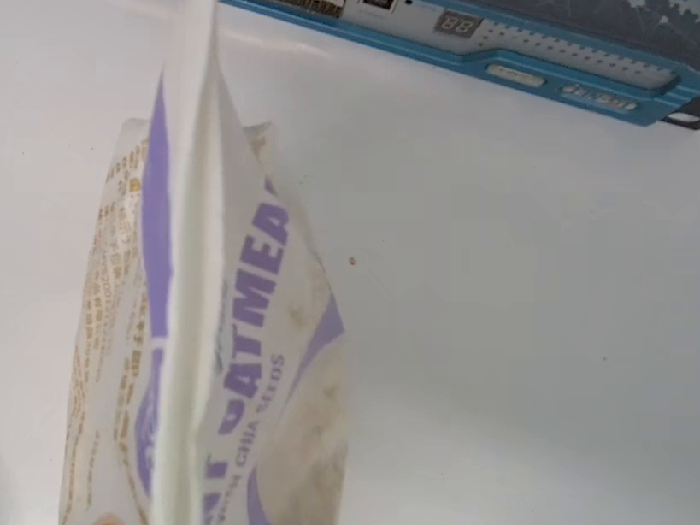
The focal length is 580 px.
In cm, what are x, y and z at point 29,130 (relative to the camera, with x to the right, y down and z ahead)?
(-16.1, -6.4, 26.1)

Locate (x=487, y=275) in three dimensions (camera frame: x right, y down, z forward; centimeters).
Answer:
(5.6, 0.5, 29.4)

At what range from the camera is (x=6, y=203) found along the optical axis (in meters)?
0.25

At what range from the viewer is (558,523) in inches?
10.94

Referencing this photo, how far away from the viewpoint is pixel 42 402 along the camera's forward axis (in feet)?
0.78

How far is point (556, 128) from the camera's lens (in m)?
0.32

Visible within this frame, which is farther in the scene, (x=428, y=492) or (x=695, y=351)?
(x=695, y=351)

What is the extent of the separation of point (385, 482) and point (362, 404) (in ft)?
0.10

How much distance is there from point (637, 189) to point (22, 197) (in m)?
0.29

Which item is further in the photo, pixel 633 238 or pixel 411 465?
pixel 633 238

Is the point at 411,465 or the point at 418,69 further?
the point at 418,69

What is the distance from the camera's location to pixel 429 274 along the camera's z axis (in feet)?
0.95

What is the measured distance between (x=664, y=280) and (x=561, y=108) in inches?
3.32

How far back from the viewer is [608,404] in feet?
0.96

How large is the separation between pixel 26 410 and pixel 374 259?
175 mm

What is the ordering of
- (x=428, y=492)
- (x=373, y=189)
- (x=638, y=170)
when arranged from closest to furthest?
1. (x=428, y=492)
2. (x=373, y=189)
3. (x=638, y=170)

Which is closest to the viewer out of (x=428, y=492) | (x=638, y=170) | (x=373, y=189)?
(x=428, y=492)

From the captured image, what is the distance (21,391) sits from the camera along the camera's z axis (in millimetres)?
236

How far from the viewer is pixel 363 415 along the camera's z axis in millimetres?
269

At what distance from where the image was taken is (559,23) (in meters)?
0.28

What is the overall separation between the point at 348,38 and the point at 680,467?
225 mm

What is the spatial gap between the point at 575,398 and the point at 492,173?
99 millimetres

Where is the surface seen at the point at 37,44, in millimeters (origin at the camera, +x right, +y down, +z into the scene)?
(-162, -109, 270)
